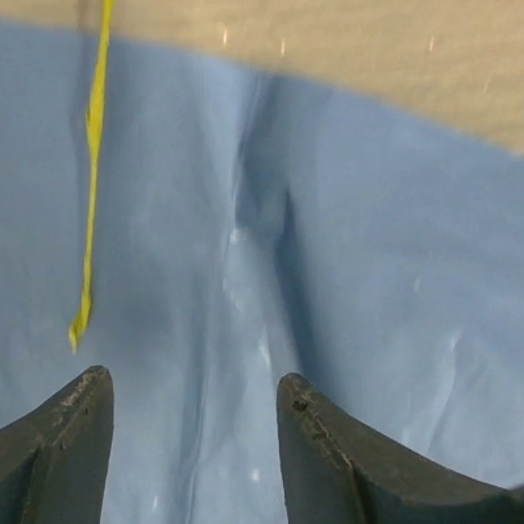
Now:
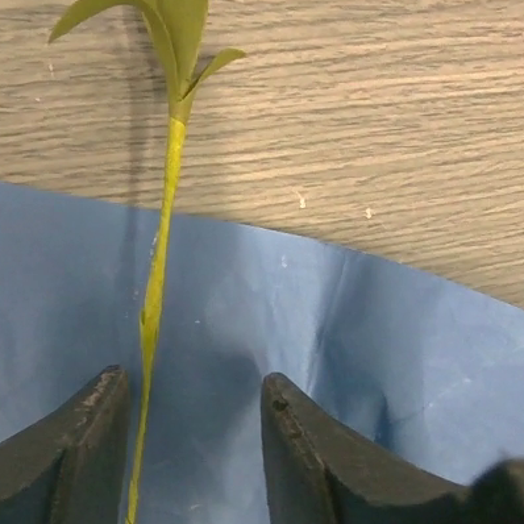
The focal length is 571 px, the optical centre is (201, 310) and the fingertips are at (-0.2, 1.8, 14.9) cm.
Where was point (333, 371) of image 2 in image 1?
[251, 176]
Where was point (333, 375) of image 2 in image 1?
[251, 180]
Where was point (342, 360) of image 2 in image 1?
[258, 162]
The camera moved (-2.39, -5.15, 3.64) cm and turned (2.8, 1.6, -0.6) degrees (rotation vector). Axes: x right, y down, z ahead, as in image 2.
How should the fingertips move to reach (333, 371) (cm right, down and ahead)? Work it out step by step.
Same point in image 1: (251, 176)
Lens distortion: small
Without the rotation = (251, 176) rotated by (-2.8, -1.6, 0.6) degrees = (236, 206)
Shift in y = 206 − 371 = -165 px
Pixels from centre = 206 − 310 = -104 px
Depth = (focal length × move down − pixels from centre × move ahead) / shift = (571 × (-5.15) − (-104) × 3.64) / (-165) = (-2940.65 − (-378.56)) / (-165) = -2562.09 / (-165) = 15.5 cm
Right of the camera = (x − centre x) × depth / focal length = (333 − 201) × 15.5 / 571 = 3.6 cm
Down from the camera = (y − centre y) × depth / focal length = (371 − 310) × 15.5 / 571 = 1.7 cm
From the fingertips = (right, down, depth) − fingertips = (3.6, 1.7, 15.5) − (-0.2, 1.8, 14.9) = (3.8, -0.1, 0.6) cm
Between the fingers? maybe
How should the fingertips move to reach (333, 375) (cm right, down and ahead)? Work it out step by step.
Same point in image 1: (251, 180)
Lens distortion: small
Without the rotation = (251, 180) rotated by (-2.8, -1.6, 0.6) degrees = (236, 210)
Shift in y = 210 − 375 = -165 px
Pixels from centre = 210 − 310 = -100 px
Depth = (focal length × move down − pixels from centre × move ahead) / shift = (571 × (-5.15) − (-100) × 3.64) / (-165) = (-2940.65 − (-364)) / (-165) = -2576.65 / (-165) = 15.6 cm
Right of the camera = (x − centre x) × depth / focal length = (333 − 201) × 15.6 / 571 = 3.6 cm
Down from the camera = (y − centre y) × depth / focal length = (375 − 310) × 15.6 / 571 = 1.8 cm
From the fingertips = (right, down, depth) − fingertips = (3.6, 1.8, 15.6) − (-0.2, 1.8, 14.9) = (3.8, 0.0, 0.7) cm
Between the fingers? maybe
